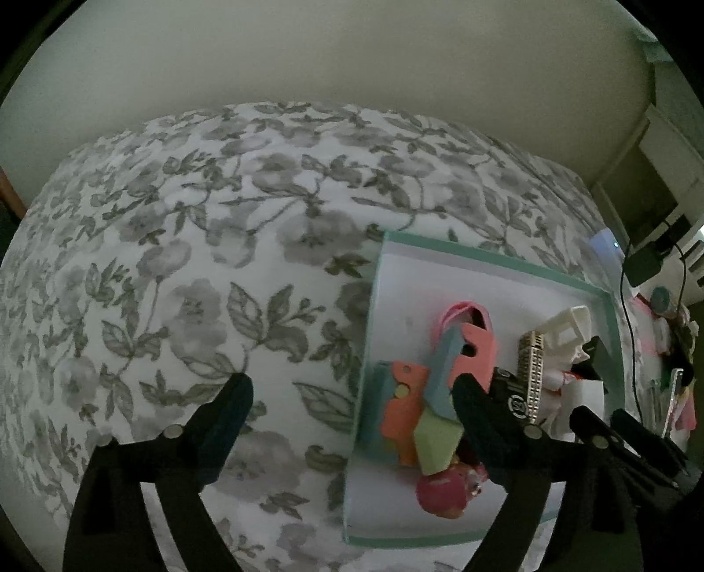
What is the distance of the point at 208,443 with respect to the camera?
0.068 m

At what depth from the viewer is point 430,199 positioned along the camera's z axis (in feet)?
0.869

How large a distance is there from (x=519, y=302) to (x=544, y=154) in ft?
1.355

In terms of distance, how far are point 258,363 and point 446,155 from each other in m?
0.337

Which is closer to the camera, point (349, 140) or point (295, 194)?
point (295, 194)

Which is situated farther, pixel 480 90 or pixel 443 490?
pixel 480 90

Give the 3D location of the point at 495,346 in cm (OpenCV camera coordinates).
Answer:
(10.2, 3.1, 17.0)

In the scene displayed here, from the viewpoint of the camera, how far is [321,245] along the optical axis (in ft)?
0.770

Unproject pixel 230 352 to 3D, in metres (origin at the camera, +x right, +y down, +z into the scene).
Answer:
(-0.092, 0.038, 0.192)

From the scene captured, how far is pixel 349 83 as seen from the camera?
342 millimetres

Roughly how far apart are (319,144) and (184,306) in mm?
247

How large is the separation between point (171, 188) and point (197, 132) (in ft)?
0.451

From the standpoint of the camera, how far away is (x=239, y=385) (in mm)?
97

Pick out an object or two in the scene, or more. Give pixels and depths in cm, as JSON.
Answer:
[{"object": "floral bedspread", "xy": [198, 264], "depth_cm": 22.0}]

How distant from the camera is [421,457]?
5.33 inches

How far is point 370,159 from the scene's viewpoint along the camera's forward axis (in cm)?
29.1

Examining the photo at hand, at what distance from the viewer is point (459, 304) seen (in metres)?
0.202

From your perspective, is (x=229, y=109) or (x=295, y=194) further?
(x=229, y=109)
